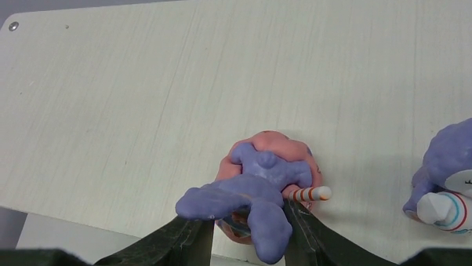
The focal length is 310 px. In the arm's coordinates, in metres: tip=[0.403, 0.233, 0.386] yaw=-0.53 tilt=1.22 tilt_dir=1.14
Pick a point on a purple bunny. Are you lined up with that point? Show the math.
Purple bunny: at (462, 161)
Going straight down, the gripper lands at: (243, 186)
Error right in the image ≈ 0.091 m
Error up in the image ≈ 0.001 m
Image right, in the arm's axes = (cos(yaw), sin(yaw)) = (cos(-0.53), sin(-0.53)) = (0.863, -0.506)
Image up, in the arm's axes = (-sin(yaw), cos(yaw)) = (0.506, 0.863)
Move = error right × image right + error up × image up = 0.091 × (0.863, -0.506) + 0.001 × (0.506, 0.863) = (0.079, -0.045) m
Goal = tip + move = (0.403, 0.233) + (0.079, -0.045) = (0.482, 0.188) m
Length of the move = √(0.079² + (-0.045)²) = 0.091 m
Lined up (within 0.02 m)? 0.091 ≥ 0.02, so no
